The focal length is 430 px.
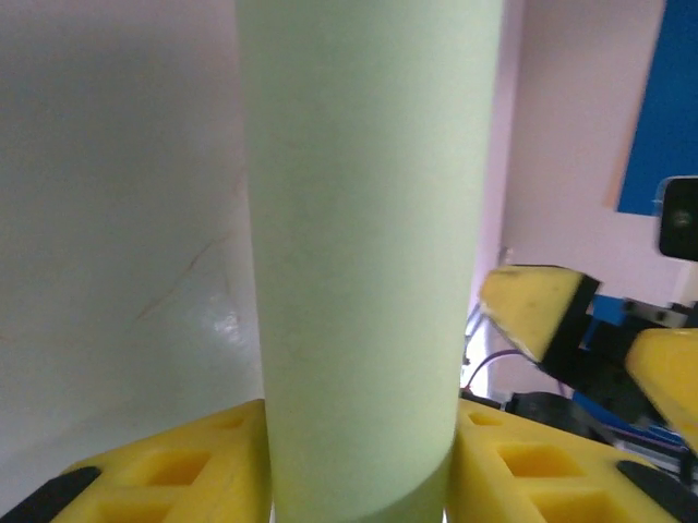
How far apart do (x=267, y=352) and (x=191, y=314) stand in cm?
10.0

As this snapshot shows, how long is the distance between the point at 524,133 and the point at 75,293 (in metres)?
0.56

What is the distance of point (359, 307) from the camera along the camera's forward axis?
0.175 feet

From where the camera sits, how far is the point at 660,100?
472 mm

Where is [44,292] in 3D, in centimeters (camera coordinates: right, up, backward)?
(-7.9, -0.8, -11.0)

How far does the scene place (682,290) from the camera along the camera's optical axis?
543mm

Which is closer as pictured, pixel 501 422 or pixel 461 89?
pixel 461 89

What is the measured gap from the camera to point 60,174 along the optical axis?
0.11 m

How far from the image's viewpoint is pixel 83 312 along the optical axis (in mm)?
120

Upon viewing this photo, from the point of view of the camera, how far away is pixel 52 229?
4.29 inches

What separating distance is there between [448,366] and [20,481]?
0.12 m

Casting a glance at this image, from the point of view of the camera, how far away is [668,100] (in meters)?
0.47

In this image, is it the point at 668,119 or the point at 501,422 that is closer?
the point at 501,422

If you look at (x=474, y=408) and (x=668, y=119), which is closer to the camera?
(x=474, y=408)

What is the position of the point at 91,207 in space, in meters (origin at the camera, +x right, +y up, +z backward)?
(-0.071, 0.015, -0.116)

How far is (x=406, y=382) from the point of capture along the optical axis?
5.7 cm

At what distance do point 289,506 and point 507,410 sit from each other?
35.6 cm
